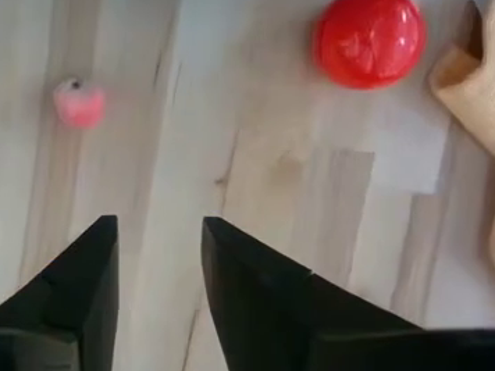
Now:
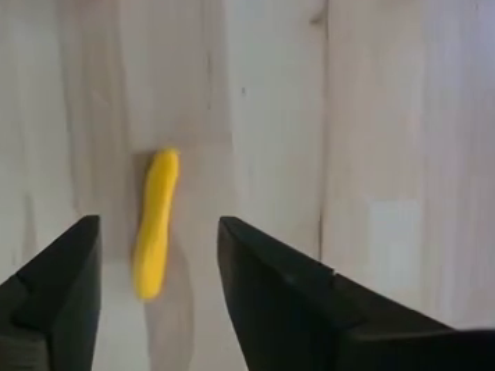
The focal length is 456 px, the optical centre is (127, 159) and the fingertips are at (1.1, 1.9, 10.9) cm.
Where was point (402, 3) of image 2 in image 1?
[284, 181]
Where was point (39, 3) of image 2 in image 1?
[28, 128]
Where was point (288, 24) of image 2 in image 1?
[199, 180]
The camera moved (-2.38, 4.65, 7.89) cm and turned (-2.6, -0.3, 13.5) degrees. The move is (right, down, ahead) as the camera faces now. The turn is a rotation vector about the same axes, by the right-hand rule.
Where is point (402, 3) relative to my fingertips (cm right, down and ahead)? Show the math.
Match in image 1: (284, 181)
Lens distortion: small
With the camera's turn undone = (284, 181) rotated by (2.6, 0.3, -13.5) degrees = (285, 123)
Disparity in y = 123 - 3 = 120 px
Pixels from centre = 123 - 159 = -36 px
Depth = (focal length × move down - pixels from centre × move ahead) / disparity = (456 × 4.65 - (-36) × 7.89) / 120 = (2120.4 - (-284.04)) / 120 = 2404.44 / 120 = 20.0 cm
Right of the camera ≈ 12.3 cm
Down from the camera ≈ -6.9 cm
Offset = (right, down, depth) - fingertips = (12.3, -6.9, 20.0) - (1.1, 1.9, 10.9) = (11.2, -8.8, 9.1) cm
If I closed now, would that point be between the fingertips? no
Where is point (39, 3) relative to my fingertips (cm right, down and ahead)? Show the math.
Match in image 1: (28, 128)
Lens distortion: small
With the camera's turn undone = (28, 128) rotated by (2.6, 0.3, -13.5) degrees = (23, 131)
Disparity in y = 131 - 3 = 128 px
Pixels from centre = 131 - 159 = -28 px
Depth = (focal length × move down - pixels from centre × move ahead) / disparity = (456 × 4.65 - (-28) × 7.89) / 128 = (2120.4 - (-220.92)) / 128 = 2341.32 / 128 = 18.3 cm
Right of the camera = (x - centre x) × depth / focal length = (39 - 127) × 18.3 / 456 = -3.5 cm
Down from the camera = (y - centre y) × depth / focal length = (3 - 159) × 18.3 / 456 = -6.3 cm
Offset = (right, down, depth) - fingertips = (-3.5, -6.3, 18.3) - (1.1, 1.9, 10.9) = (-4.6, -8.2, 7.4) cm
If I closed now, would that point be between the fingertips? no
